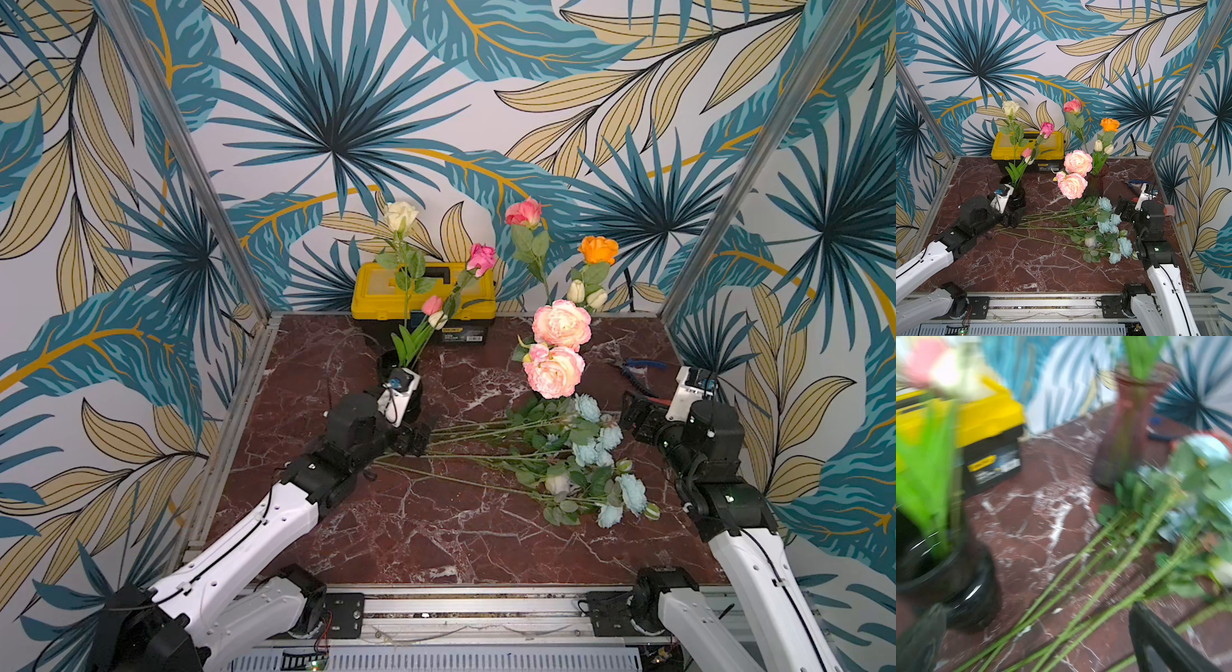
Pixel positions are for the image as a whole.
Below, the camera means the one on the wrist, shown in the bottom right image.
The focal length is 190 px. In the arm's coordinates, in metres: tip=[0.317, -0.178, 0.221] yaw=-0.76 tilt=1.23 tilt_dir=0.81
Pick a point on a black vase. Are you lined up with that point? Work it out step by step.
Black vase: at (908, 557)
Spot straight below the gripper: (1036, 662)
Offset right in the image ≈ -0.136 m
Offset up in the image ≈ 0.071 m
Image right, in the arm's axes = (cos(yaw), sin(yaw)) = (cos(-0.76), sin(-0.76)) = (0.725, -0.689)
Image up, in the arm's axes = (-sin(yaw), cos(yaw)) = (0.689, 0.725)
Move = offset right × image right + offset up × image up = -0.136 × (0.725, -0.689) + 0.071 × (0.689, 0.725) = (-0.050, 0.145) m
Target = tip + move = (0.317, -0.178) + (-0.050, 0.145) = (0.267, -0.033) m
Distance to move = √((-0.050)² + 0.145²) = 0.153 m
Lined up (within 0.02 m)? 0.153 ≥ 0.02, so no
